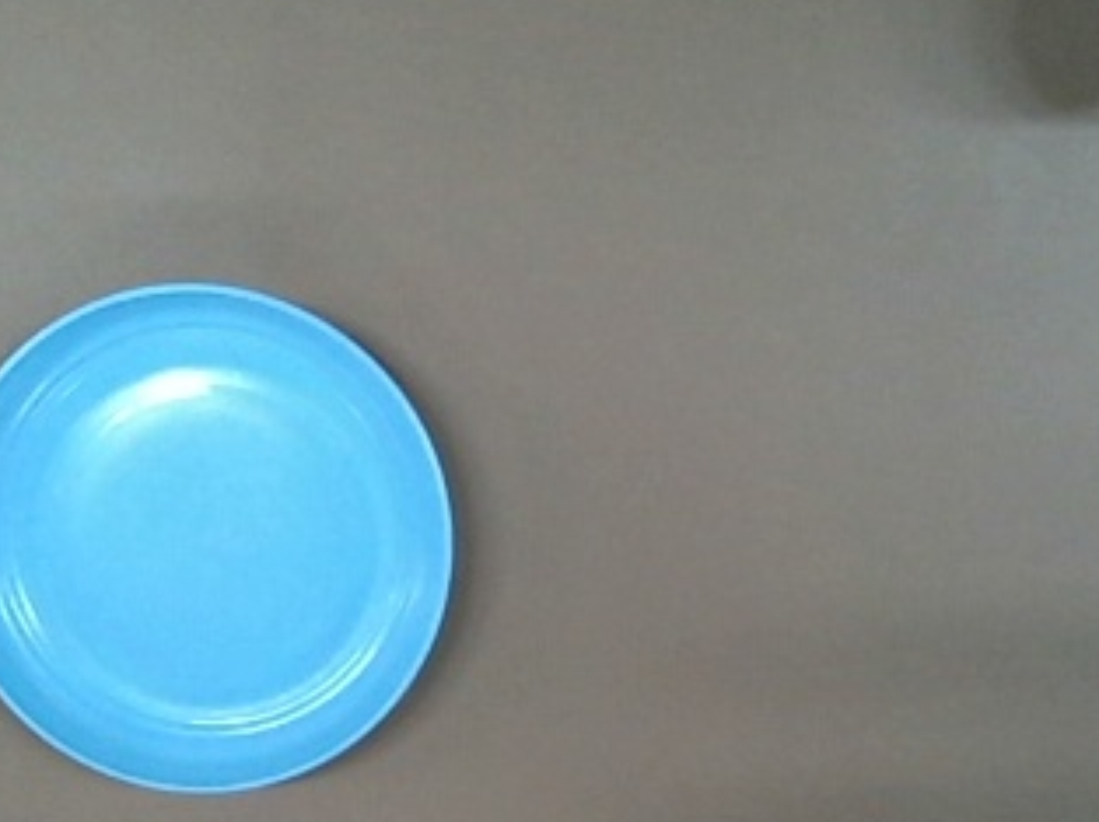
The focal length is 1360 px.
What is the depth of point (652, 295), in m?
0.52
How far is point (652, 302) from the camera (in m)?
0.52
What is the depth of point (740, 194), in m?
0.52
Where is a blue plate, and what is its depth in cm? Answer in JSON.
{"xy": [194, 498], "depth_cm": 53.5}
